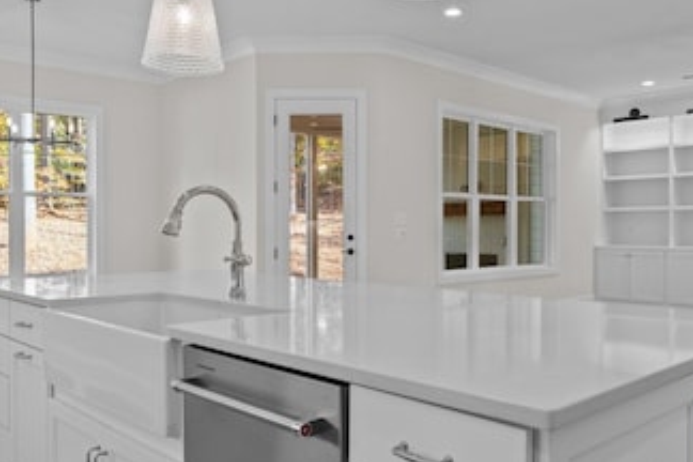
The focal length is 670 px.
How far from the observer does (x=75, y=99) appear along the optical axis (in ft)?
21.5

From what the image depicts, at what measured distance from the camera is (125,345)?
1835 millimetres

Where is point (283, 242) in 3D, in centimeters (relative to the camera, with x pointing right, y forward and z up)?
(-53, 575, -10)

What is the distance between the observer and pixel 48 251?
21.5ft

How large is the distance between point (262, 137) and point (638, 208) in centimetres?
496

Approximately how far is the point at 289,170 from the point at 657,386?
476 cm

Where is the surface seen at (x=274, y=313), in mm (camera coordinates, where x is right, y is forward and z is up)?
(-205, 1960, -236)

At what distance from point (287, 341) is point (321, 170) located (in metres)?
4.38

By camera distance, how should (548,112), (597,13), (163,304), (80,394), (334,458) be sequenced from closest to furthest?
(334,458)
(80,394)
(163,304)
(597,13)
(548,112)

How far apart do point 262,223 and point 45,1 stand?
230 cm

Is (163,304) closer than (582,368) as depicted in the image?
No

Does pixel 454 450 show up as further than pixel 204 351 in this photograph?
No

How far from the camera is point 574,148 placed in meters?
8.05

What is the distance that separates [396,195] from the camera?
586 centimetres

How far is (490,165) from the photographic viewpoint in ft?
22.7

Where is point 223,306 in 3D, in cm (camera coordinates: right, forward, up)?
(-40, 221, -24)

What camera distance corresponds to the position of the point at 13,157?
625 cm

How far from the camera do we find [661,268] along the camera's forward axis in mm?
7898

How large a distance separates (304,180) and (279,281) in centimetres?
302

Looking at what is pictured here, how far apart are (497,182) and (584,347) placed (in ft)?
19.0

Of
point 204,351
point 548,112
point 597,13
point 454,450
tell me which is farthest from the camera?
point 548,112

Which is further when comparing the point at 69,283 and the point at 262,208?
the point at 262,208

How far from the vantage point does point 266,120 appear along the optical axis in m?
5.69
